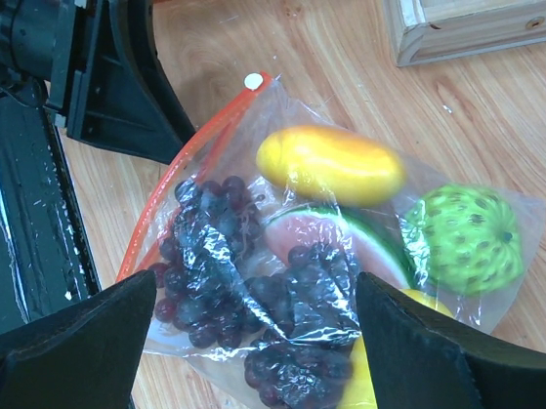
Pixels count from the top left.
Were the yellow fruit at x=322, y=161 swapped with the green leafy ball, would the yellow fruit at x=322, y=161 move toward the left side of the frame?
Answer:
no
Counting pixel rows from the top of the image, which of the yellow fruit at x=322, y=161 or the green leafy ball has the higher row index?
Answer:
the green leafy ball
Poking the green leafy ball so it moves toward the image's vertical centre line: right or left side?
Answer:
right
